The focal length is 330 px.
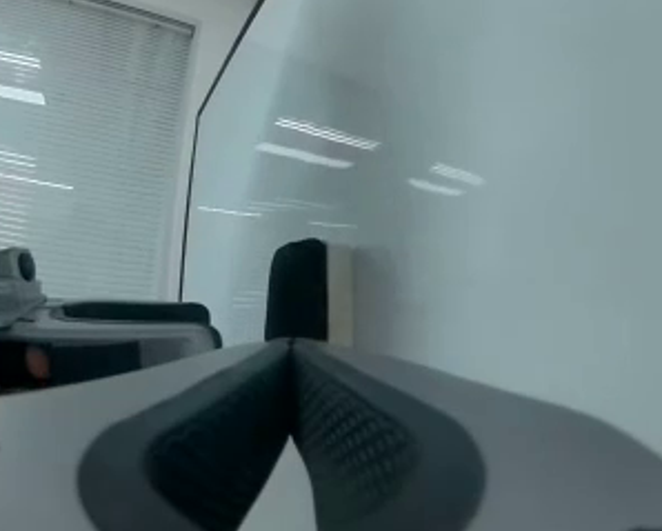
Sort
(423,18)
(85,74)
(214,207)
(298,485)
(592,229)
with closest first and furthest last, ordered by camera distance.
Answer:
(592,229) → (423,18) → (298,485) → (214,207) → (85,74)

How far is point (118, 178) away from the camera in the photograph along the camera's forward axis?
969mm

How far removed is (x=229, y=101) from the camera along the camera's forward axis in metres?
0.505

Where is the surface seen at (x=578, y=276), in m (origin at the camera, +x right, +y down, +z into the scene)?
(0.088, 0.008, 0.110)

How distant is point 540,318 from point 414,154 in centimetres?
10.3

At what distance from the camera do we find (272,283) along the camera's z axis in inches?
9.31

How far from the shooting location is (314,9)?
0.895 feet

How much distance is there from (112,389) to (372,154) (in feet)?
0.602

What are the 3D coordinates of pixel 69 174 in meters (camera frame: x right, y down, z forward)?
(-0.853, -0.257, 0.876)

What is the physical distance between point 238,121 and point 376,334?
1.267 feet

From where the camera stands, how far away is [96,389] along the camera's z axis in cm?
6.7

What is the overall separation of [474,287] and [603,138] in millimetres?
79

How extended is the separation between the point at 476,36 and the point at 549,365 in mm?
150

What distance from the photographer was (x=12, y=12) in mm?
688

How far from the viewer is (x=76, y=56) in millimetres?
857

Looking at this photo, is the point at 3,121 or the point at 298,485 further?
the point at 3,121

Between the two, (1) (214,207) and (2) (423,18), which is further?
(1) (214,207)

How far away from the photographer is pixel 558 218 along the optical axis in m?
0.116

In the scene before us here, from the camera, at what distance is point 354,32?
8.57 inches

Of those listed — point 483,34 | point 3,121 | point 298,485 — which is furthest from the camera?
point 3,121

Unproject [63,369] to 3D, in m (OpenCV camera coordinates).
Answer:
(-0.121, 0.056, 0.132)

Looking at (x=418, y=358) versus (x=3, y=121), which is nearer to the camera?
(x=418, y=358)

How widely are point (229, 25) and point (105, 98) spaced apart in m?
0.682
